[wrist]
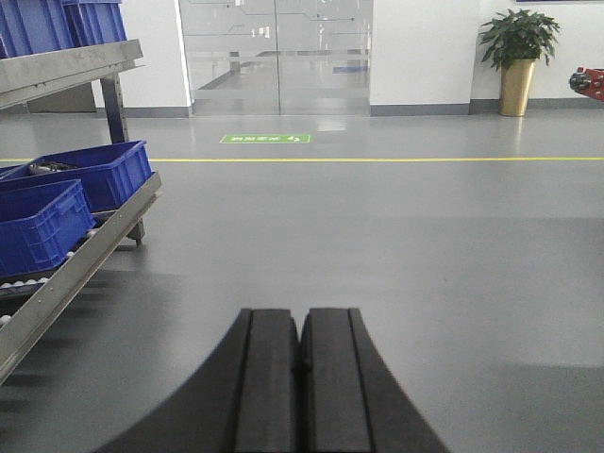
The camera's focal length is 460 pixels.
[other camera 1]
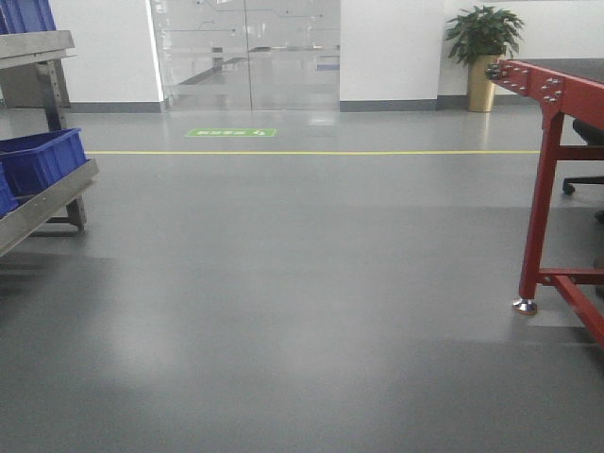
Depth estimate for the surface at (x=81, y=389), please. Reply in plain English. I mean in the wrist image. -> Close to 1.34 m.
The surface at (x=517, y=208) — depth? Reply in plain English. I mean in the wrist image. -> That's 2.40 m.
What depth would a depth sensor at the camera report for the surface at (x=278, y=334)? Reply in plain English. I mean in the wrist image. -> It's 0.11 m away.
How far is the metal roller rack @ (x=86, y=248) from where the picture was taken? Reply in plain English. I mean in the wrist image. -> I'd say 1.37 m.
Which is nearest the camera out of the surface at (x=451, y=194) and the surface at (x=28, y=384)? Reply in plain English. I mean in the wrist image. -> The surface at (x=28, y=384) is closer.
